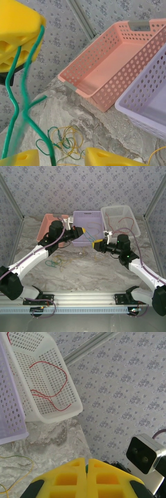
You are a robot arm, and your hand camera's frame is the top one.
does the gripper need to shift left to line up with the lilac basket @ [156, 92]
True or false?
Answer: false
Along the gripper's pointing direction, how far is the fingertip plane from the lilac basket @ [156, 92]?
Answer: 26.1 cm
